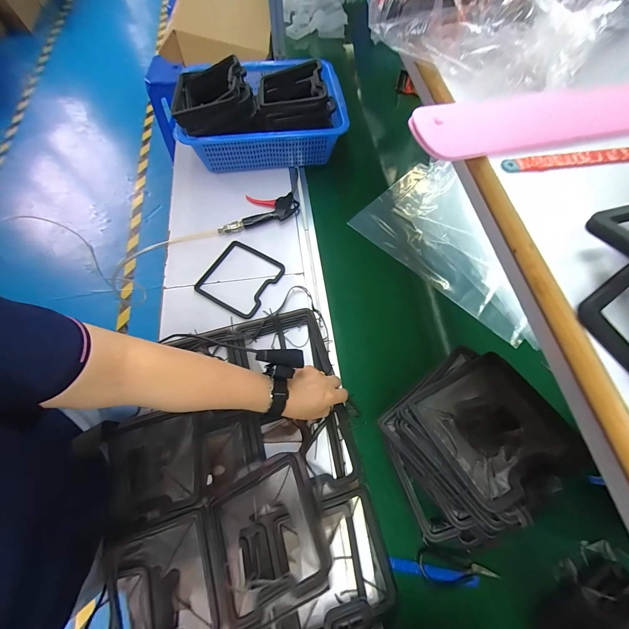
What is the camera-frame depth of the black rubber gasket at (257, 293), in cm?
61.9
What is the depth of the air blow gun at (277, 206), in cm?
70.2
